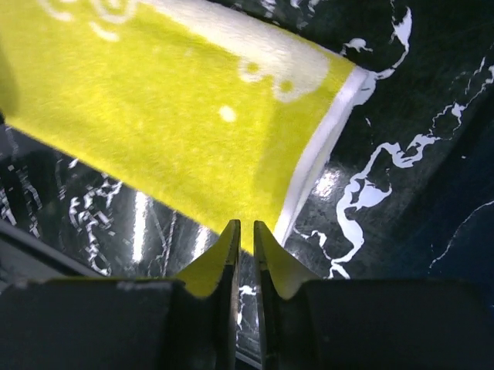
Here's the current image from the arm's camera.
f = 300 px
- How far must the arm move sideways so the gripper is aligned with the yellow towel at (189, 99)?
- 0.032 m left or so.
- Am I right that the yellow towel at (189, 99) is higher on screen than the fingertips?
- Yes.
